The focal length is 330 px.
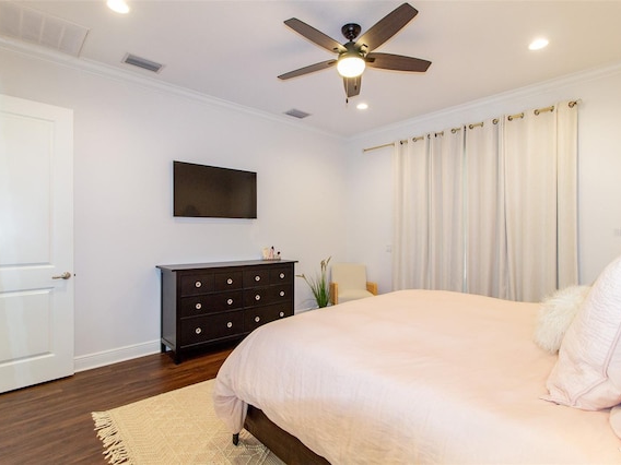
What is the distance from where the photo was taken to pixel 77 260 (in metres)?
2.92

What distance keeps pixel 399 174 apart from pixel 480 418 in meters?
3.95

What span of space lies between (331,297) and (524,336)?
3287 millimetres

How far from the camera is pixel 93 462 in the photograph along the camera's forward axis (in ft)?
5.89

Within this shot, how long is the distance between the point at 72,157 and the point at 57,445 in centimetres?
220

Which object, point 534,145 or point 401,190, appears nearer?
point 534,145

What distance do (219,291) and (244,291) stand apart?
31 centimetres

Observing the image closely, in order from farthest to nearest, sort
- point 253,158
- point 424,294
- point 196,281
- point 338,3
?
point 253,158 → point 196,281 → point 424,294 → point 338,3

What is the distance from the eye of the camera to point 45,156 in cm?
267

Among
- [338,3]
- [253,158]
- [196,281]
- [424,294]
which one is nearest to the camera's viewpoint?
[338,3]

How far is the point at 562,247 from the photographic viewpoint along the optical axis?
3328 millimetres

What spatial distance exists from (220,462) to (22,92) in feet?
10.5

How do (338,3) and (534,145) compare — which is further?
(534,145)

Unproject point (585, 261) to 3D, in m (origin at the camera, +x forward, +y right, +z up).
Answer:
(3.27, 2.67, -0.28)

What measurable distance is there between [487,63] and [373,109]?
139 centimetres

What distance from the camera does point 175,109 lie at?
11.5 ft

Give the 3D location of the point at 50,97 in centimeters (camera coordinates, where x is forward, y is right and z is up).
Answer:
(280, -226, 117)

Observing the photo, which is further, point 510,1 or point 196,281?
point 196,281

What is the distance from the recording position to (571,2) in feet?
7.36

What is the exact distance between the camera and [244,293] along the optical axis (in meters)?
3.59

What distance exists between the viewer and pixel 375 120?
15.1ft

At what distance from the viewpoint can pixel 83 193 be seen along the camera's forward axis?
2954 mm

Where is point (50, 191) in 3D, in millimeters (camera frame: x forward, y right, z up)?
(2700, -2172, 343)
